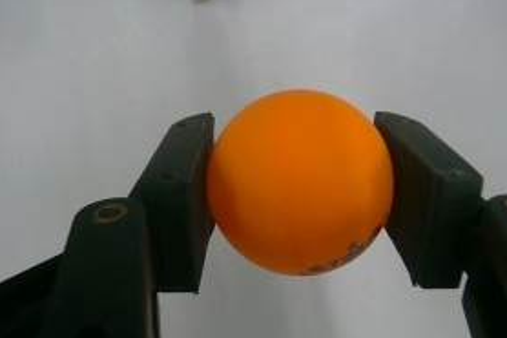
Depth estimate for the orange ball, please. ~8.1 centimeters
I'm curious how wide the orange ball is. ~4.1 centimeters
